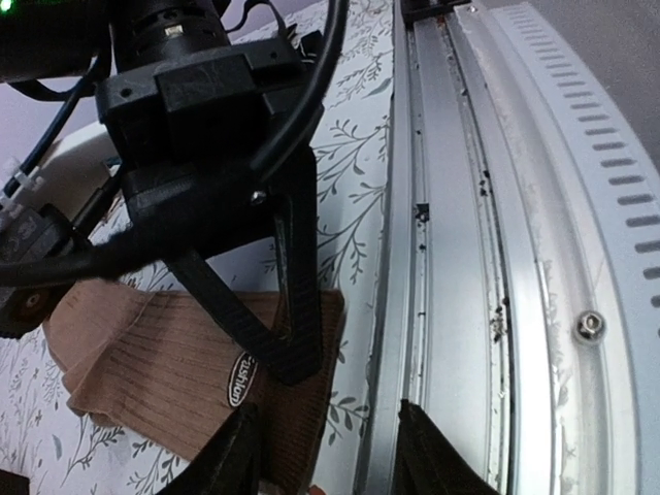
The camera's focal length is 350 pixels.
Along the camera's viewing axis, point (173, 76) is 83 mm out.
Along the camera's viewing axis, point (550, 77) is 161 mm out.
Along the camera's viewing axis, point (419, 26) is 272 mm out.
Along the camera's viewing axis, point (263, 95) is 96 mm out.
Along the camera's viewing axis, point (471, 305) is 117 mm out.
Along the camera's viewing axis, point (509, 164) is 143 mm out.
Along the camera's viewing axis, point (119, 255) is 49 mm out.
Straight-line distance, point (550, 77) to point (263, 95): 171 mm.
